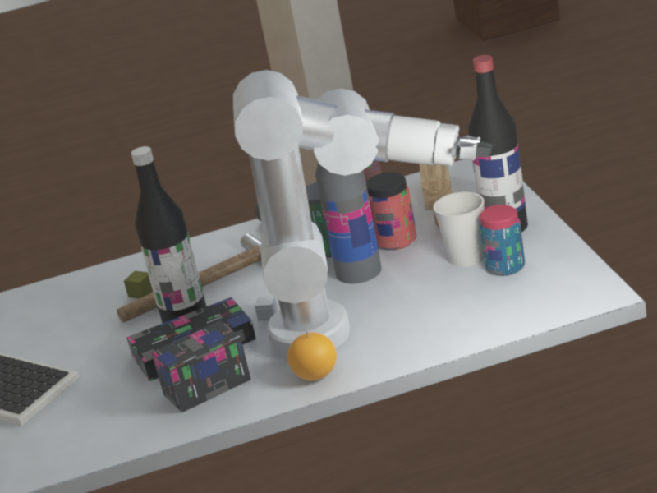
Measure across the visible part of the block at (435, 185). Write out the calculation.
Physical size ~ 4.8 cm
Opposite edges: (422, 187), (450, 183)
Size in pixels = sqrt((450 - 422)**2 + (187 - 183)**2) = 28 px
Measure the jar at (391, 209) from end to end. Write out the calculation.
Physical size ~ 12.7 cm
Opposite edges: (385, 172), (399, 248)
Size in pixels = sqrt((399 - 385)**2 + (248 - 172)**2) = 77 px
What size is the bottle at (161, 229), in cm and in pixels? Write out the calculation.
Physical size ~ 27.7 cm
Opposite edges: (139, 148), (184, 314)
Size in pixels = sqrt((184 - 139)**2 + (314 - 148)**2) = 172 px
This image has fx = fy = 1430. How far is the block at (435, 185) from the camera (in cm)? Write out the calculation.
Depth = focal length * physical size / size in pixels = 1430 * 4.8 / 28 = 245.1 cm
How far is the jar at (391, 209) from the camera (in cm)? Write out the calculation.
Depth = focal length * physical size / size in pixels = 1430 * 12.7 / 77 = 235.9 cm
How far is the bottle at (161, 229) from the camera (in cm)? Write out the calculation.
Depth = focal length * physical size / size in pixels = 1430 * 27.7 / 172 = 230.3 cm
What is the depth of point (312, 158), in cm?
376.2
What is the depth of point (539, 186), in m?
4.14
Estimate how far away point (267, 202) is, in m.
2.04
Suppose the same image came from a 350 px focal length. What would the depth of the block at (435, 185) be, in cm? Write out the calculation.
Depth = focal length * physical size / size in pixels = 350 * 4.8 / 28 = 60.0 cm
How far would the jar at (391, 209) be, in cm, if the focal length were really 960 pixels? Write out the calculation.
Depth = focal length * physical size / size in pixels = 960 * 12.7 / 77 = 158.3 cm
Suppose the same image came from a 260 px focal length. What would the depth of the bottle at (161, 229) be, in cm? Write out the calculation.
Depth = focal length * physical size / size in pixels = 260 * 27.7 / 172 = 41.9 cm
